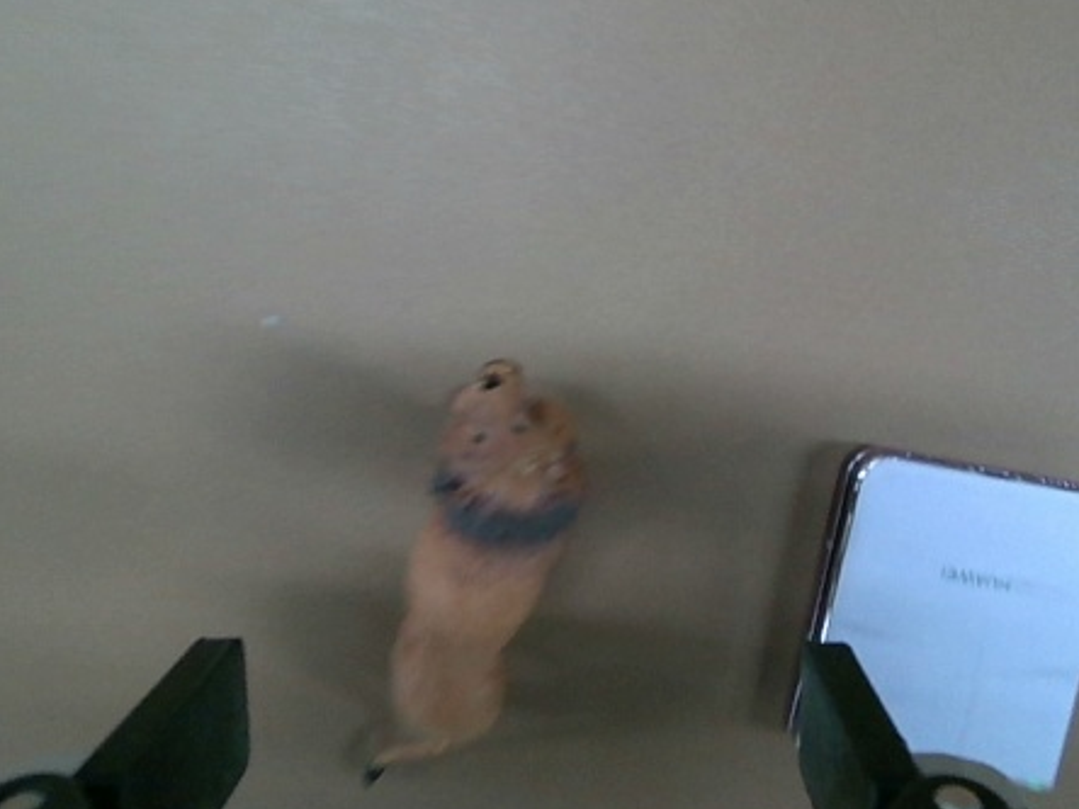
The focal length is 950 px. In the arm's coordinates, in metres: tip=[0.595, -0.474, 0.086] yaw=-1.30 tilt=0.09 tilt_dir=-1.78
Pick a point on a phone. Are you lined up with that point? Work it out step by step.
Phone: at (973, 615)
Going straight down, the gripper lands at: (523, 561)
Offset right in the picture ≈ 0.119 m
Offset up in the picture ≈ -0.033 m
Picture right, in the arm's axes = (cos(yaw), sin(yaw)) = (cos(-1.30), sin(-1.30)) = (0.267, -0.964)
Picture up, in the arm's axes = (-sin(yaw), cos(yaw)) = (0.964, 0.267)
Move = offset right × picture right + offset up × picture up = 0.119 × (0.267, -0.964) + (-0.033) × (0.964, 0.267) = (0.000, -0.124) m
New position = tip + move = (0.595, -0.474) + (0.000, -0.124) = (0.595, -0.598) m
Length of the move = √(0.000² + (-0.124)²) = 0.124 m
Lined up (within 0.02 m)? 0.124 ≥ 0.02, so no
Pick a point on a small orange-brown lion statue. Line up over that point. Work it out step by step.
Small orange-brown lion statue: at (484, 564)
Going straight down, the gripper lands at: (523, 561)
Offset right in the picture ≈ -0.008 m
Offset up in the picture ≈ 0.000 m
Picture right, in the arm's axes = (cos(yaw), sin(yaw)) = (cos(-1.30), sin(-1.30)) = (0.267, -0.964)
Picture up, in the arm's axes = (-sin(yaw), cos(yaw)) = (0.964, 0.267)
Move = offset right × picture right + offset up × picture up = -0.008 × (0.267, -0.964) + 0.000 × (0.964, 0.267) = (-0.002, 0.008) m
New position = tip + move = (0.595, -0.474) + (-0.002, 0.008) = (0.593, -0.466) m
Length of the move = √((-0.002)² + 0.008²) = 0.008 m
Lined up already (within 0.02 m)? 0.008 < 0.02, so yes
